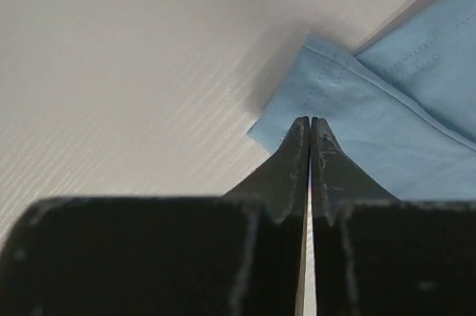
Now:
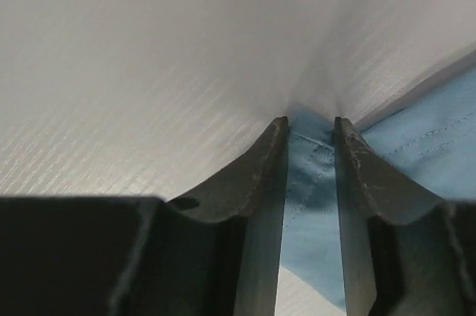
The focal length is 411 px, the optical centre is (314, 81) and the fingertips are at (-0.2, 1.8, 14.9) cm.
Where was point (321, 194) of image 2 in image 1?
[332, 105]
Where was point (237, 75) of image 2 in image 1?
[259, 1]
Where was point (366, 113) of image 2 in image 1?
[369, 32]
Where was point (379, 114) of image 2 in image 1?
[379, 33]
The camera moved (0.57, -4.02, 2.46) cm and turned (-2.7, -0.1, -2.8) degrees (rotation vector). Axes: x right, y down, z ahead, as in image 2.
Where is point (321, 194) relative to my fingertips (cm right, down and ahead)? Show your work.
Match in image 1: (332, 105)
Lens distortion: small
Without the rotation = (332, 105) rotated by (2.7, 0.1, 2.8) degrees = (332, 86)
Disparity in y = 86 − 194 = -108 px
Pixels from centre = 86 − 81 = 5 px
Depth = (focal length × move down − pixels from centre × move ahead) ÷ disparity = (411 × (-4.02) − 5 × 2.46) ÷ (-108) = (-1652.22 − 12.3) ÷ (-108) = -1664.52 ÷ (-108) = 15.4 cm
Right of the camera = (x − centre x) × depth ÷ focal length = (321 − 314) × 15.4 ÷ 411 = 0.3 cm
Down from the camera = (y − centre y) × depth ÷ focal length = (194 − 81) × 15.4 ÷ 411 = 4.2 cm
Offset = (right, down, depth) − fingertips = (0.3, 4.2, 15.4) − (-0.2, 1.8, 14.9) = (0.5, 2.4, 0.5) cm
Between the fingers? no
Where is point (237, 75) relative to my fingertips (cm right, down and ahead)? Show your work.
Match in image 1: (259, 1)
Lens distortion: small
Without the rotation = (259, 1) rotated by (2.7, 0.1, 2.8) degrees = (264, -22)
Disparity in y = -22 − 75 = -97 px
Pixels from centre = -22 − 81 = -103 px
Depth = (focal length × move down − pixels from centre × move ahead) ÷ disparity = (411 × (-4.02) − (-103) × 2.46) ÷ (-97) = (-1652.22 − (-253.38)) ÷ (-97) = -1398.84 ÷ (-97) = 14.4 cm
Right of the camera = (x − centre x) × depth ÷ focal length = (237 − 314) × 14.4 ÷ 411 = -2.7 cm
Down from the camera = (y − centre y) × depth ÷ focal length = (75 − 81) × 14.4 ÷ 411 = -0.2 cm
Offset = (right, down, depth) − fingertips = (-2.7, -0.2, 14.4) − (-0.2, 1.8, 14.9) = (-2.5, -2.0, -0.5) cm
Between the fingers? maybe
